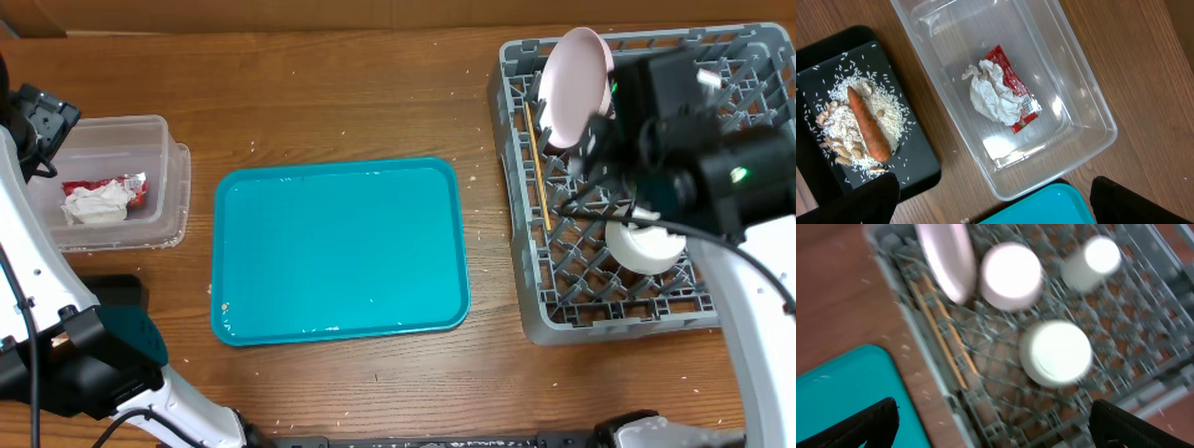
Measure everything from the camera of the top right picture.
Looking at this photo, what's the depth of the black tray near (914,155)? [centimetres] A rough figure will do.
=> ~35 centimetres
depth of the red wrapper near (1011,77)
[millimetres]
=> ~295 millimetres
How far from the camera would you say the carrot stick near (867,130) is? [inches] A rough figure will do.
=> ~12 inches
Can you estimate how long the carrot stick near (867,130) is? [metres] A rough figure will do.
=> ~0.12 metres
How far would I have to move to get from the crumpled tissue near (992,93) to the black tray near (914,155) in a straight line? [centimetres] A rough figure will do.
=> ~18 centimetres
